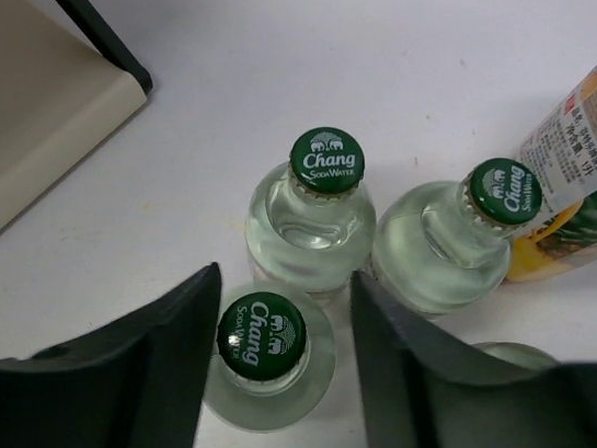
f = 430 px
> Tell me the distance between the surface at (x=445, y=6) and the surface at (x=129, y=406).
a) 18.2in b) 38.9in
a
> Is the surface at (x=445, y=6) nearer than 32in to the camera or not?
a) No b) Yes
b
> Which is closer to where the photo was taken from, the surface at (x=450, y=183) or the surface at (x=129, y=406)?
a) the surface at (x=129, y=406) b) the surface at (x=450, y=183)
a
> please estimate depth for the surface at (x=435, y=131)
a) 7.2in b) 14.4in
b
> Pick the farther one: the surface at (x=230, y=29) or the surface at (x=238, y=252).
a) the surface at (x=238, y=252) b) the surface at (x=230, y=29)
b
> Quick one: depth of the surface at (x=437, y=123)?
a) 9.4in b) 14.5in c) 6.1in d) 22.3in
b
